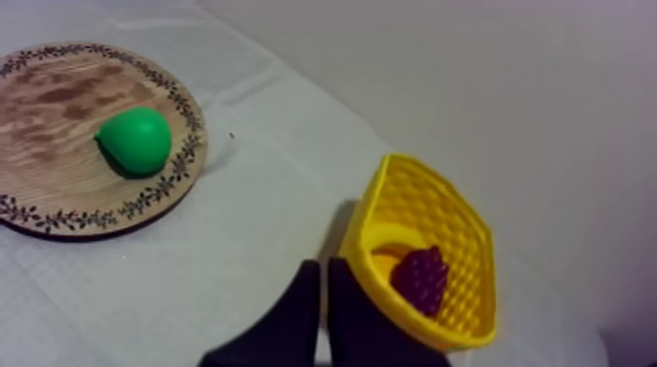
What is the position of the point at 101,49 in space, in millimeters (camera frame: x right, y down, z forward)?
(-315, -180, 408)

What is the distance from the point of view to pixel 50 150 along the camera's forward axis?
293 millimetres

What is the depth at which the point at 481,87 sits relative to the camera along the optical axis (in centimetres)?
58.4

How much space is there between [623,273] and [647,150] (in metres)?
0.283

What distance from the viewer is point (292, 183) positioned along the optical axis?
46.4cm

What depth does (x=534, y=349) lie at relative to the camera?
51.5cm

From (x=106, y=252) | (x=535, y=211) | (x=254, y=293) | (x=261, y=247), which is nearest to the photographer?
(x=106, y=252)

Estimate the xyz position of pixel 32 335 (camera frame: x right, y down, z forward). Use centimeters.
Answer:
(-22.5, 11.1, 19.5)

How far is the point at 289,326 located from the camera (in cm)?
7.7

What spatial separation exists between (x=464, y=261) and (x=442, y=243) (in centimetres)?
4.0

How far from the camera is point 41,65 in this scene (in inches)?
13.32

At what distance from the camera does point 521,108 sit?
0.575 m

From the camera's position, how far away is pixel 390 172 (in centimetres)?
43.7

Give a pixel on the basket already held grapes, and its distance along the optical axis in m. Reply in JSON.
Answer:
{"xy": [422, 279], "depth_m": 0.412}

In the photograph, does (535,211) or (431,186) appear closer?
(431,186)

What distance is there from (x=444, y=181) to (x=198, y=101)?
329 mm

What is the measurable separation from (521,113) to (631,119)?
0.215 metres

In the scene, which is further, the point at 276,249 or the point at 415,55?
the point at 415,55
